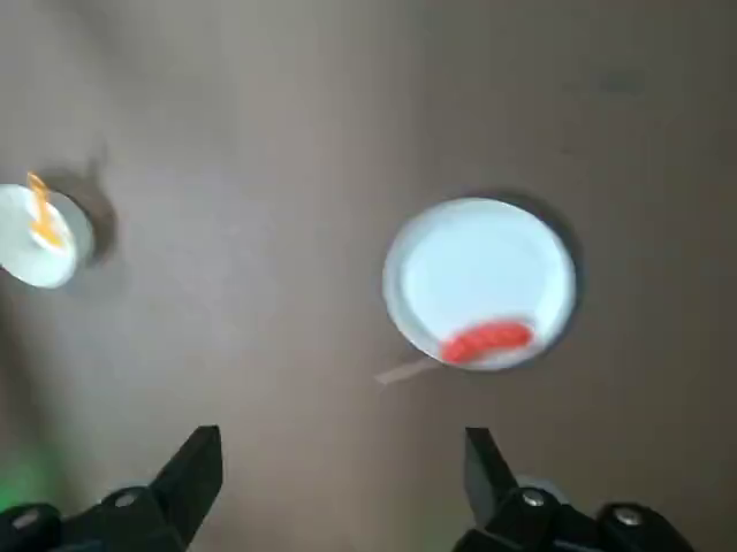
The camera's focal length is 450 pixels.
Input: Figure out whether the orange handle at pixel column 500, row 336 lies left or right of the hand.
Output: right
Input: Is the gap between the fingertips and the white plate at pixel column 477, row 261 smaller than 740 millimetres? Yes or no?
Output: yes
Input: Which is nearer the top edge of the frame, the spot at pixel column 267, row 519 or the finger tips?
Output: the finger tips
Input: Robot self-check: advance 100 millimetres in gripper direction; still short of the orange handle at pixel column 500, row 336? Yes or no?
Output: yes
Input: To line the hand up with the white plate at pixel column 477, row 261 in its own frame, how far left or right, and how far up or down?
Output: right: 118 millimetres; up: 36 millimetres
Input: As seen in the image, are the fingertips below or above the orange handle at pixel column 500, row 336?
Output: below
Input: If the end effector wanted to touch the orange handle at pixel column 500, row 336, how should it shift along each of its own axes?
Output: right: 143 millimetres; down: 42 millimetres; forward: 306 millimetres
